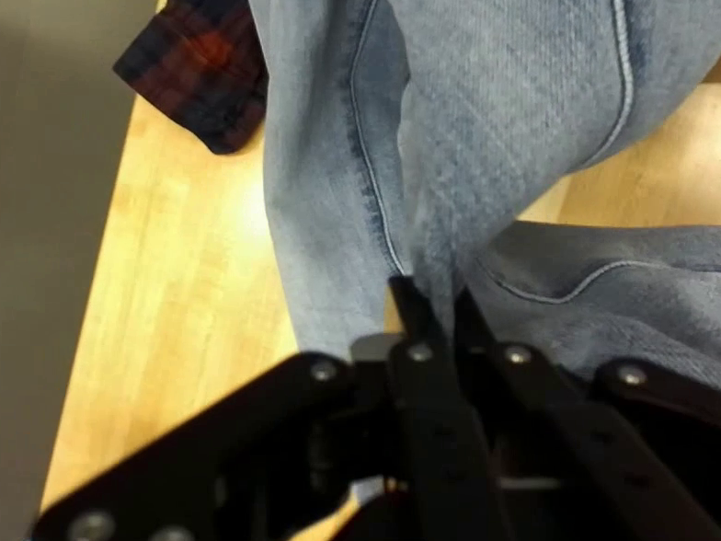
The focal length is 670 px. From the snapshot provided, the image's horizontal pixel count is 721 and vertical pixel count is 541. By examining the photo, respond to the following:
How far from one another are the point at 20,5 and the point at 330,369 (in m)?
2.208

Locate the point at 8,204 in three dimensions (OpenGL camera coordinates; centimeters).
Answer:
(-106.4, 19.9, -196.6)

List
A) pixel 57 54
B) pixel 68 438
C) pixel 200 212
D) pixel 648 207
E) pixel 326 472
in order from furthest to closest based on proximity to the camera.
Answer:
pixel 57 54 → pixel 68 438 → pixel 200 212 → pixel 648 207 → pixel 326 472

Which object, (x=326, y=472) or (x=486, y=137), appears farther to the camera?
(x=486, y=137)

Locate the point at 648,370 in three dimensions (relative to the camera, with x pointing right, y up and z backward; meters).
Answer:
(0.050, -0.017, -0.124)

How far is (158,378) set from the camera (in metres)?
0.537

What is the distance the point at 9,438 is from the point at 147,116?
1.837 meters

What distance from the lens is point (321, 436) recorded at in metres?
0.117

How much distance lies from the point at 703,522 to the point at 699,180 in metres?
0.343

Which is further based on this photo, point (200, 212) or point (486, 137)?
point (200, 212)

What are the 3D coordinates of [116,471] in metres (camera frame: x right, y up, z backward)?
(-0.033, -0.028, -0.091)

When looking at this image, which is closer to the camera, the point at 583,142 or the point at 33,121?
the point at 583,142

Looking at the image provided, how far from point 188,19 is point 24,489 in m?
1.943

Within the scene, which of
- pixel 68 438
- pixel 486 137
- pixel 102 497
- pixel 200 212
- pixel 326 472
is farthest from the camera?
pixel 68 438

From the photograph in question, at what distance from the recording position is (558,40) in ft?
0.500

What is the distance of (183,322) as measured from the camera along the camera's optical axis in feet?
1.721

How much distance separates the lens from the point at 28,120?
1917 millimetres

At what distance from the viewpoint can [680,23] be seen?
15.8 centimetres

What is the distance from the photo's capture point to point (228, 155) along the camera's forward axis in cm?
50.3

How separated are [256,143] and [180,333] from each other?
16.1cm

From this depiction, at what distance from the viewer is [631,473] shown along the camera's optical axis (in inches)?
3.62

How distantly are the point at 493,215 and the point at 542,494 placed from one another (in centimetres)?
7.6

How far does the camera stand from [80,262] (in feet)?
6.119
